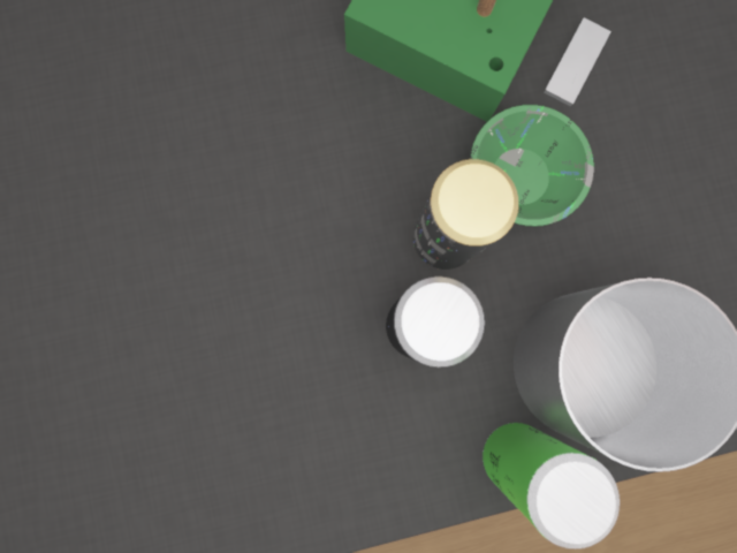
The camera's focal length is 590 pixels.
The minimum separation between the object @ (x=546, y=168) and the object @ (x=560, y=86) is 3.9 centimeters.
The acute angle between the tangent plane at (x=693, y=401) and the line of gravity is 0 deg.
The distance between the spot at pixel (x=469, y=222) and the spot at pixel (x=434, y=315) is 5.9 centimeters.
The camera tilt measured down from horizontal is 84 deg.
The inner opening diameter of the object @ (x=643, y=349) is 11.5 centimeters.
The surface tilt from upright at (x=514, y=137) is 33 deg.
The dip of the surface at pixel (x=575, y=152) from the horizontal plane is 63 deg.
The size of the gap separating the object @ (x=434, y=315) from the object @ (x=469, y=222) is 2.3 centimeters.
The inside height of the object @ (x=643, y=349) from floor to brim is 11.1 centimeters.
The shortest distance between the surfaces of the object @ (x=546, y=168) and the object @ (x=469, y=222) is 0.7 centimeters.
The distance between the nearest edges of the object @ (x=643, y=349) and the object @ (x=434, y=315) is 5.3 centimeters.
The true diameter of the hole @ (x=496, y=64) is 1.1 centimeters.
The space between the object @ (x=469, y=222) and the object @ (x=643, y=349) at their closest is 6.8 centimeters.
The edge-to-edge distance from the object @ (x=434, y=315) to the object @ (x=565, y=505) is 7.5 centimeters.
